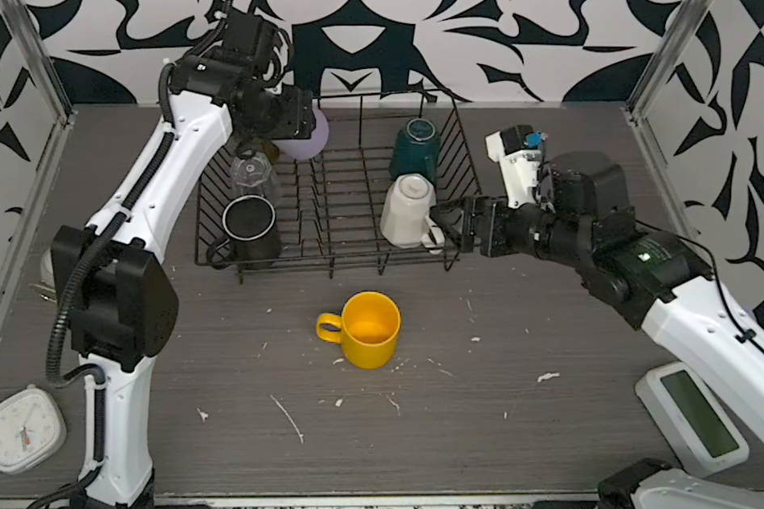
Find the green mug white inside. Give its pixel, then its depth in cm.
(416, 150), 101.4 cm
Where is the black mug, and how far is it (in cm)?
(250, 239), 89.8 cm
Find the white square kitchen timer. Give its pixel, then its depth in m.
(27, 428), 0.812 m
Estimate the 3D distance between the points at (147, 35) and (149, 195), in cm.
68.6
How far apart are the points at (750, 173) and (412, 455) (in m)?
0.68
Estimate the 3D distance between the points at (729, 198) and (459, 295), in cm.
48.3
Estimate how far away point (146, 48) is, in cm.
118.0
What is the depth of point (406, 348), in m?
0.91
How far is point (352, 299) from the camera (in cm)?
86.4
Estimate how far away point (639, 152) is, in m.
1.20
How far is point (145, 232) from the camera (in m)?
0.54
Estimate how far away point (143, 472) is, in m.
0.66
